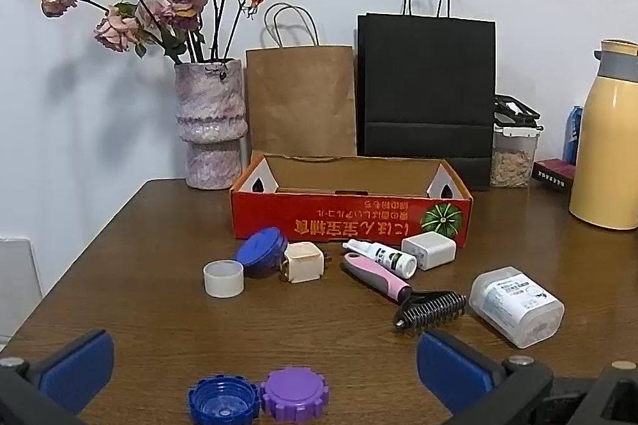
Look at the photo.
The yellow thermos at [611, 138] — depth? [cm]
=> Approx. 59.8 cm
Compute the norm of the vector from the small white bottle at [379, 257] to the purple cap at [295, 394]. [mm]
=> Approx. 246 mm
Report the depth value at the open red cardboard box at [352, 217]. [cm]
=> Approx. 61.5 cm
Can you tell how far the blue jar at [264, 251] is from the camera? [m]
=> Approx. 0.532 m
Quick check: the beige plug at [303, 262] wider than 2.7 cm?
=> Yes
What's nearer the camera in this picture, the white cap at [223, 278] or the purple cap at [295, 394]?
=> The purple cap
